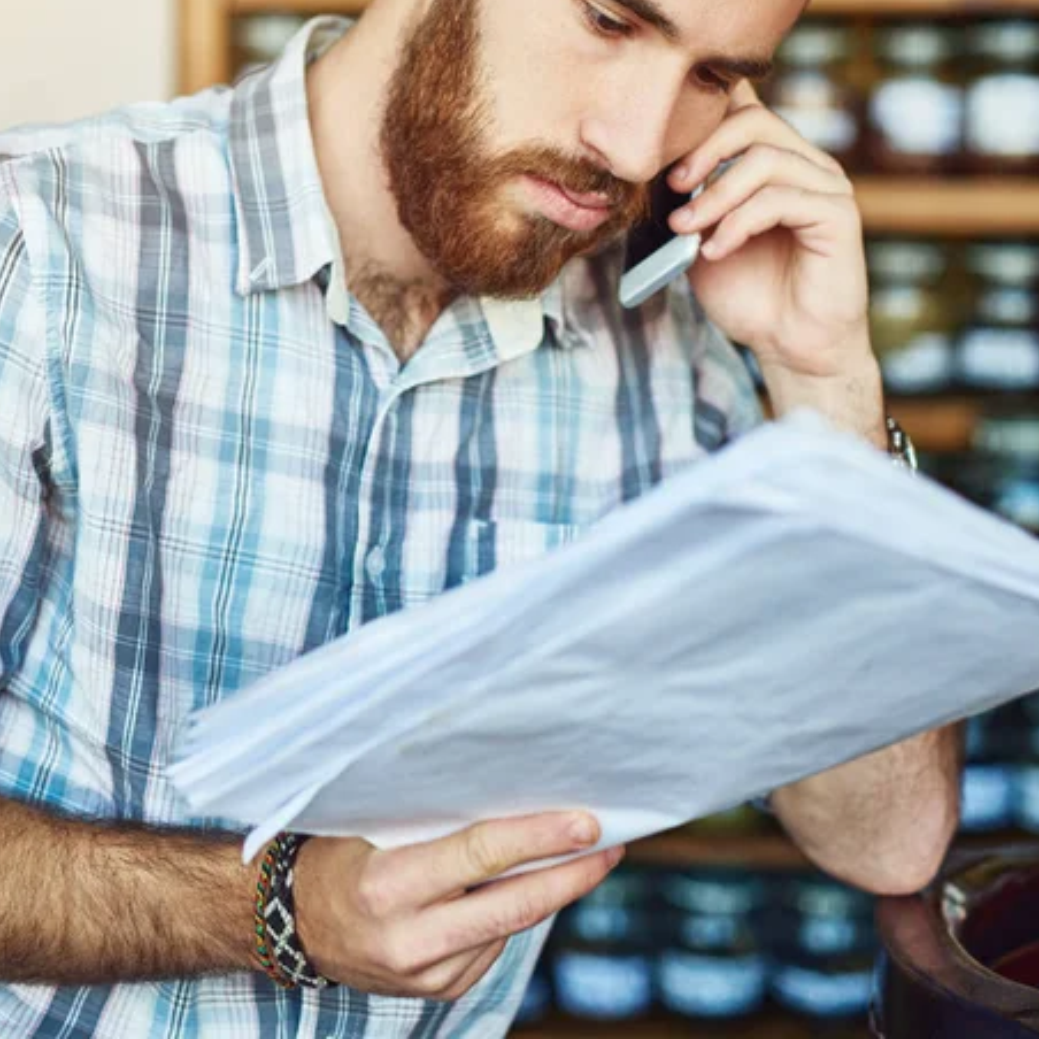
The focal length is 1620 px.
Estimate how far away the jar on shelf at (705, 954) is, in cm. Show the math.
Opposite edges: (711, 872), (711, 1020)
Actual size: about 17.9 cm
Apparent size = 1020 - 872 = 148 px
Distance = focal length * actual size / apparent size = 1620 * 17.9 / 148 = 195.9 cm
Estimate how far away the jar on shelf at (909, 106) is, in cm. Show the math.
Opposite edges: (916, 23), (915, 172)
Actual size: about 18.4 cm
Apparent size = sqrt((916 - 915)^2 + (172 - 23)^2) = 149 px
Distance = focal length * actual size / apparent size = 1620 * 18.4 / 149 = 200.1 cm
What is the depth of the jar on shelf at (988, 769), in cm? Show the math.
Opposite edges: (997, 709), (987, 832)
Actual size: about 14.9 cm
Apparent size = sqrt((997 - 987)^2 + (832 - 709)^2) = 123 px
Distance = focal length * actual size / apparent size = 1620 * 14.9 / 123 = 196.2 cm
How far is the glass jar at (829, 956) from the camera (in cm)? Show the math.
Opposite edges: (819, 877), (819, 1019)
Actual size: about 17.2 cm
Apparent size = 1019 - 877 = 142 px
Distance = focal length * actual size / apparent size = 1620 * 17.2 / 142 = 196.2 cm
